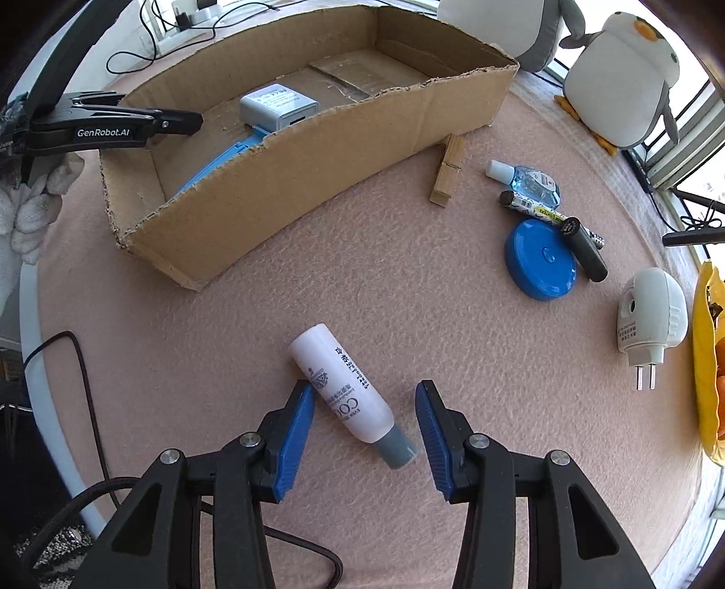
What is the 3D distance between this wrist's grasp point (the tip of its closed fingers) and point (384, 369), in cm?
1.4

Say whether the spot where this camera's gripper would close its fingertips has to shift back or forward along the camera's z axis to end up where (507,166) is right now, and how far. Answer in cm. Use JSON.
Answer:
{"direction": "forward", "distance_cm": 1.9}

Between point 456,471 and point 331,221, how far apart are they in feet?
0.427

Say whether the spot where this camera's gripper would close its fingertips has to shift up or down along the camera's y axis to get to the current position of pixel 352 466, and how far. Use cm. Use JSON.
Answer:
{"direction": "down", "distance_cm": 3.5}

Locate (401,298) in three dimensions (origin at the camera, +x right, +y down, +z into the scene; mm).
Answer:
(18, -8, 137)

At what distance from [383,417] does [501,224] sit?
0.431ft

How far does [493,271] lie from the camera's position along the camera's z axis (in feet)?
0.471

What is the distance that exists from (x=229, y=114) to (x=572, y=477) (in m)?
0.284

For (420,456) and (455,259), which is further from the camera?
(455,259)

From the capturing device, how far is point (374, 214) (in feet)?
0.482

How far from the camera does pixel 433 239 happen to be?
0.146m

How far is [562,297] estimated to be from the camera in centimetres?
14.3

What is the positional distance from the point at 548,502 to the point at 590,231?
169 millimetres

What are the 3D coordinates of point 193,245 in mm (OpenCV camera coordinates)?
(-71, -29, 98)

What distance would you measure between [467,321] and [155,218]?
14.4cm

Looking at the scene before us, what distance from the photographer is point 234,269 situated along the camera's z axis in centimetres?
13.6

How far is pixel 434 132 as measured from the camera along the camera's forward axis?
0.140 metres

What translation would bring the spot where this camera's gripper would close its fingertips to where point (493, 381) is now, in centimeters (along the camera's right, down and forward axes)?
(6.5, -0.2, 0.1)

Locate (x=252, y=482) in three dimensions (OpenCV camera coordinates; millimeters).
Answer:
(-31, 47, 63)

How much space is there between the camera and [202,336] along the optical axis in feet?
0.418

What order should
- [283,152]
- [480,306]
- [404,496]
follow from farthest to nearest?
[480,306], [404,496], [283,152]

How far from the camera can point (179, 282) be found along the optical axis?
0.112 meters

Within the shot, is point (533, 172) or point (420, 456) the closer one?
point (420, 456)

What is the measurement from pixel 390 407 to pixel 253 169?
11.7 cm

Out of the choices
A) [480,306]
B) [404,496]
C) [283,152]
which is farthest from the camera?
[480,306]

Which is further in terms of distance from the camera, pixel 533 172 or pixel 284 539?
pixel 533 172

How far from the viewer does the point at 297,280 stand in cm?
13.7
